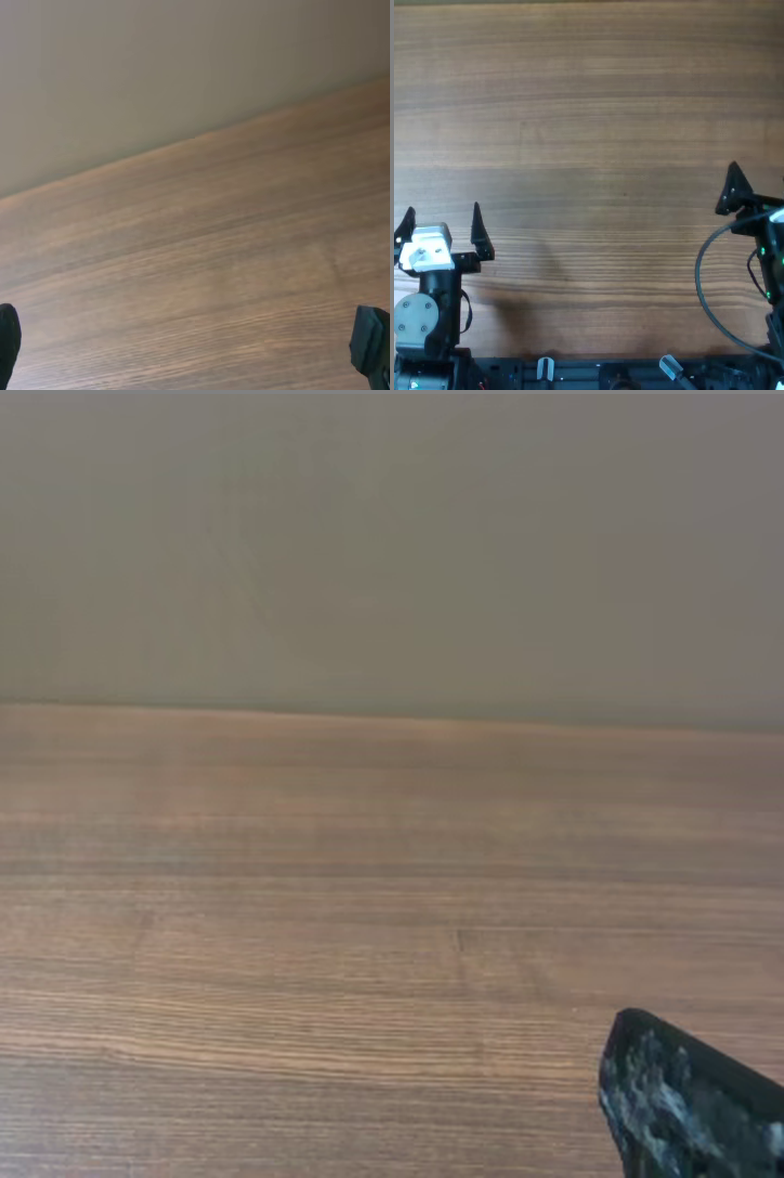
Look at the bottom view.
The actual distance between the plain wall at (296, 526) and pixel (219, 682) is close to 6.0 inches.
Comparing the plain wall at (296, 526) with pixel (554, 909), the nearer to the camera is pixel (554, 909).
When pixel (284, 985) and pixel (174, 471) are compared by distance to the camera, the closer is pixel (284, 985).
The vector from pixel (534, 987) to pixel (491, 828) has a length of 5.7 inches.
